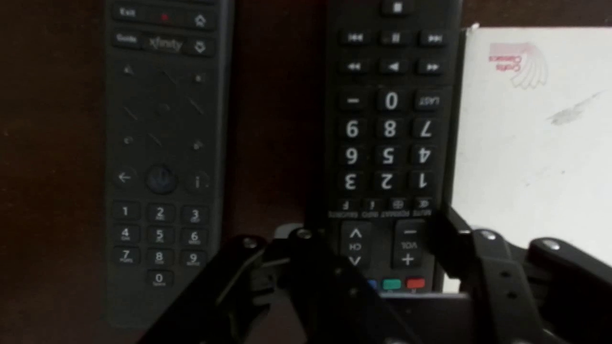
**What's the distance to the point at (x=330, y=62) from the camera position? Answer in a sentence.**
The distance between the lens and the point at (x=330, y=62) is 0.131 m.

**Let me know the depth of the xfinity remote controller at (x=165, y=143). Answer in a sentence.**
The xfinity remote controller at (x=165, y=143) is at a depth of 0.134 m.

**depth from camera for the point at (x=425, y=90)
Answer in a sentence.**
In camera coordinates, the point at (x=425, y=90) has a depth of 0.133 m.

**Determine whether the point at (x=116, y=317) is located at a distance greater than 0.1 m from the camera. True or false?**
true

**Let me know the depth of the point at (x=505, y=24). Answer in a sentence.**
From the lens, the point at (x=505, y=24) is about 0.152 m away.

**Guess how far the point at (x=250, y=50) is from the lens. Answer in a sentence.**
The point at (x=250, y=50) sits 0.149 m from the camera.

